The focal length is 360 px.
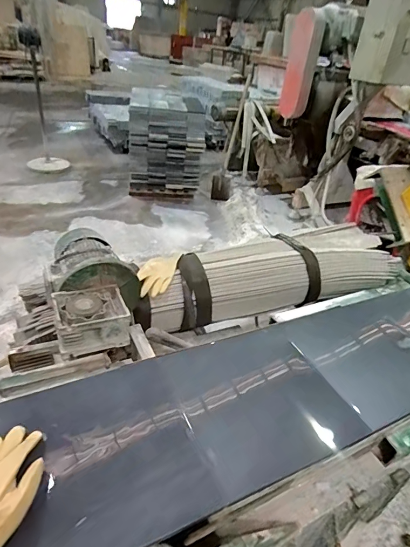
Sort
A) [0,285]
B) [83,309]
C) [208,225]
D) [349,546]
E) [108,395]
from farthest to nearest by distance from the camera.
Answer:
[208,225] > [0,285] > [349,546] > [83,309] > [108,395]

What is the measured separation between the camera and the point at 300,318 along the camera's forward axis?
0.935 metres

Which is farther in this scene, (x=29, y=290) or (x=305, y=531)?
(x=29, y=290)

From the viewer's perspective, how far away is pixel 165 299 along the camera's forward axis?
3.597ft

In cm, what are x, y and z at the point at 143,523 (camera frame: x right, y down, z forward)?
(-8.6, 35.0, 50.9)

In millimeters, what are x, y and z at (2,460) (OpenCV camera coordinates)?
(-286, 265, 515)

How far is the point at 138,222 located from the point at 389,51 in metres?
1.964

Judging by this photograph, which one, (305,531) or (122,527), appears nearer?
(122,527)

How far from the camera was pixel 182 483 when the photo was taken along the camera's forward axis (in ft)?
1.831

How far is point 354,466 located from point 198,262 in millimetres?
727

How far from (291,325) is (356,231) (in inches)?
27.91

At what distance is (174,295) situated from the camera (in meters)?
1.106

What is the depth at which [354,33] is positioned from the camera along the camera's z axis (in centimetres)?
231.4

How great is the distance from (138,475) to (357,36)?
8.948 ft

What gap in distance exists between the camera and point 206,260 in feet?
3.963

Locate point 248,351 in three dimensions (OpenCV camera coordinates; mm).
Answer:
(98, 174, 806)

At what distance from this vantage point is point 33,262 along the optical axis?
2212 millimetres

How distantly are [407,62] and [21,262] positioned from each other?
2641 millimetres

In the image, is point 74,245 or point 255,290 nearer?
point 74,245

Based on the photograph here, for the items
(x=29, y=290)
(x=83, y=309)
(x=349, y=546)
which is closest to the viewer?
(x=83, y=309)

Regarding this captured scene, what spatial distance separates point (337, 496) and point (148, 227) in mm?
2285

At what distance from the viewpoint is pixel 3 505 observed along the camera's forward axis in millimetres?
450

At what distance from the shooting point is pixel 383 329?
0.915 m
